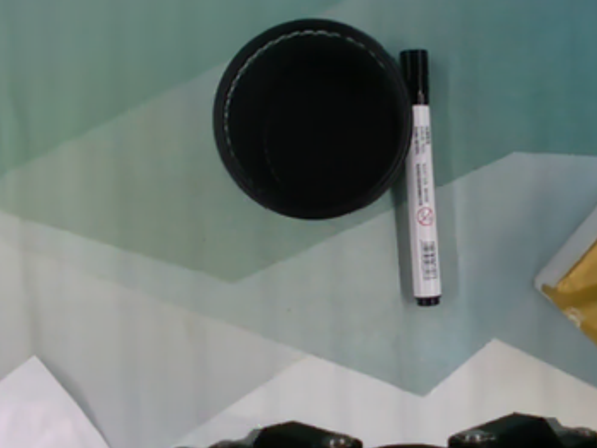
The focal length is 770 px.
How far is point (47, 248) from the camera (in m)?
0.442
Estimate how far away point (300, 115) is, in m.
0.439
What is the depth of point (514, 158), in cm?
44.5
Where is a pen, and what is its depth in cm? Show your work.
Pixel: (413, 57)
Opposite edges: (413, 50), (427, 304)
Size in the image = √((427 - 413)² + (304 - 50)²) = 254 px
True size ≈ 14.2 cm
Distance from the camera = focal length × true size / size in the image = 770 × 14.2 / 254 = 43.0 cm
